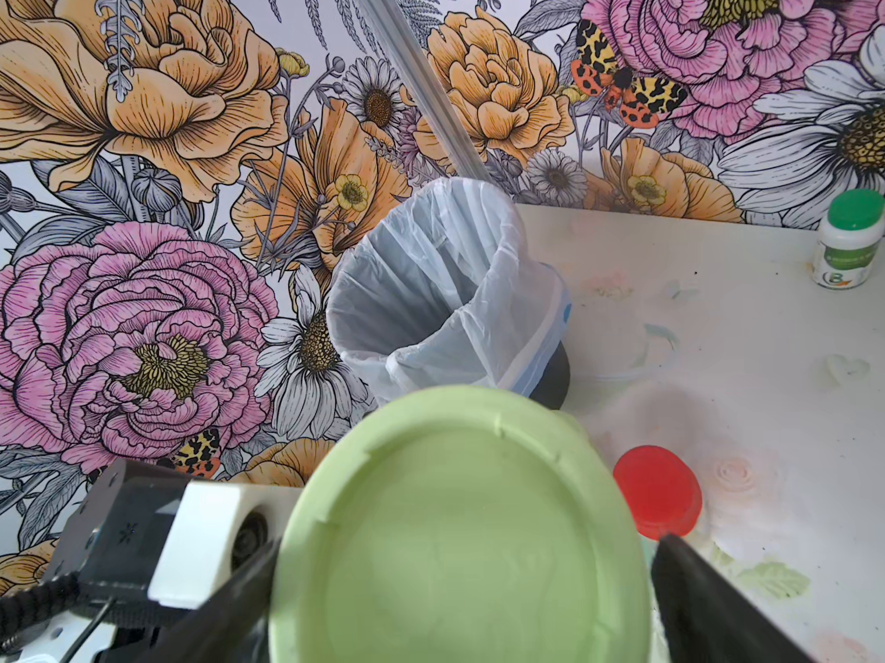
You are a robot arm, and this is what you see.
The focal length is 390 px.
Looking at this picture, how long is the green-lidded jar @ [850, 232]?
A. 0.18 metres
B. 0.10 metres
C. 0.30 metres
B
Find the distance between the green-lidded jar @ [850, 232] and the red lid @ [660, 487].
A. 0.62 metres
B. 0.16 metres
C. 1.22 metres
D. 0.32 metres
D
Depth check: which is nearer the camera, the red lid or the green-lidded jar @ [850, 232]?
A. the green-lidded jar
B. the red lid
B
